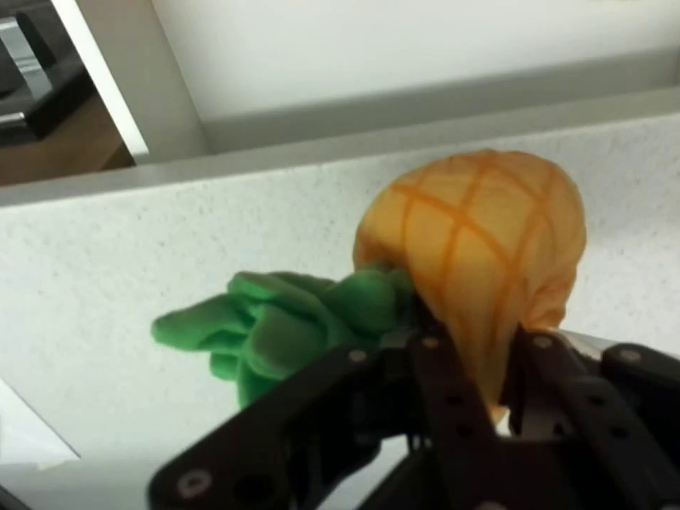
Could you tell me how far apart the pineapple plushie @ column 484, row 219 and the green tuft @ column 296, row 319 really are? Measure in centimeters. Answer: ~6.0 centimeters
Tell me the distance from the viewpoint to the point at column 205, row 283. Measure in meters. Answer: 0.316 meters.
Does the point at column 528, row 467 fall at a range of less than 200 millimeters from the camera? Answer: yep
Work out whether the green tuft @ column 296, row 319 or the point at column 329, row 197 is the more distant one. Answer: The point at column 329, row 197, it's more distant.
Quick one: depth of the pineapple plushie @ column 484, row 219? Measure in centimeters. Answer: 14.2 centimeters.
